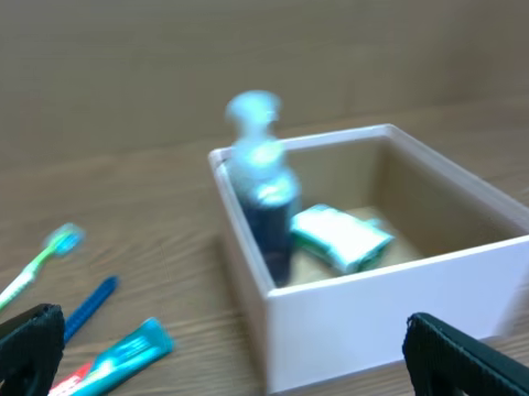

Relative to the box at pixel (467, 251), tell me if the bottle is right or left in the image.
left
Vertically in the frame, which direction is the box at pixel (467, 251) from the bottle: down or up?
down
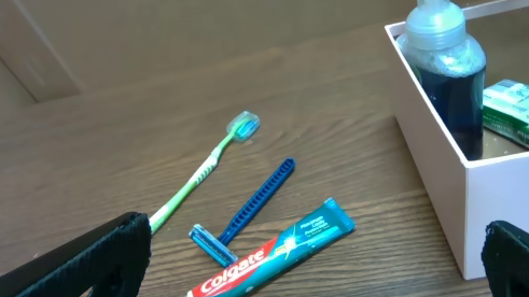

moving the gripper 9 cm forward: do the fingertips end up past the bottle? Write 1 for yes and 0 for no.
0
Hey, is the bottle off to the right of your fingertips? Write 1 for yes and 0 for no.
1
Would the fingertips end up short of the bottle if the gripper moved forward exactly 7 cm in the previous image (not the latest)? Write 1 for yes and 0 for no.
1
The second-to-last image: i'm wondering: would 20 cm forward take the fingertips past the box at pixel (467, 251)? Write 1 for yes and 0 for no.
1
